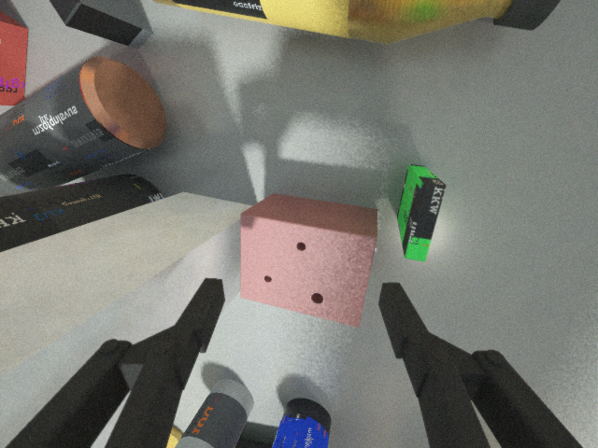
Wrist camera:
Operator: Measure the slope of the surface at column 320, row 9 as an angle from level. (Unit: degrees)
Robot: 60
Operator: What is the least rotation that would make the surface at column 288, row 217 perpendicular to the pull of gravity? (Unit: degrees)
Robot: 89
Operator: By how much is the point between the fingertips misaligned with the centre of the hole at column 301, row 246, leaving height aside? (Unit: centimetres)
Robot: 1
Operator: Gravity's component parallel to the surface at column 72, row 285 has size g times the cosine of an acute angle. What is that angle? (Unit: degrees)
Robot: 0
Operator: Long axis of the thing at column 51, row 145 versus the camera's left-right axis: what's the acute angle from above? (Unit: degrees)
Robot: 18
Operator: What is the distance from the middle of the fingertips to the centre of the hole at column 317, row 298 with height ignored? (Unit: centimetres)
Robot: 2
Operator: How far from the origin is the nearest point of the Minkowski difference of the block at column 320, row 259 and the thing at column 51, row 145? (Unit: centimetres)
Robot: 8
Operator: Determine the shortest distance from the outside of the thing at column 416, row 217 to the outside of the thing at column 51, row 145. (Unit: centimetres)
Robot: 15
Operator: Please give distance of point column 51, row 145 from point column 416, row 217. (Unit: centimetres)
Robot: 20
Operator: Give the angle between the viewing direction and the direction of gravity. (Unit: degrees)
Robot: 25
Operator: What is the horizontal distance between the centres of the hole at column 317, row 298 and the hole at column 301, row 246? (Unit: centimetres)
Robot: 3
